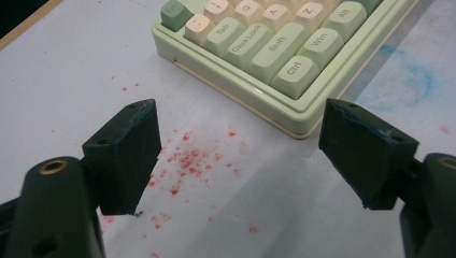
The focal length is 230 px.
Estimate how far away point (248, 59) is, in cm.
13.9
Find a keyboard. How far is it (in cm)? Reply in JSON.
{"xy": [281, 52], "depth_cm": 13.1}
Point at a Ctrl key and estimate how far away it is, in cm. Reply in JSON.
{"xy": [299, 72], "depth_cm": 12.2}
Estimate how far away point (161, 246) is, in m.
0.129
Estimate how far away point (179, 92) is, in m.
0.179
